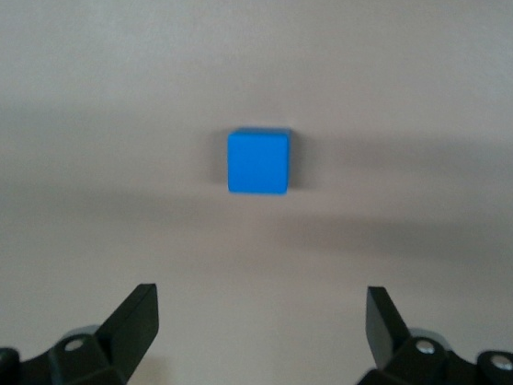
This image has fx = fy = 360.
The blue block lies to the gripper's left.
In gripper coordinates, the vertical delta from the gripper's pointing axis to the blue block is 5.7 cm up.
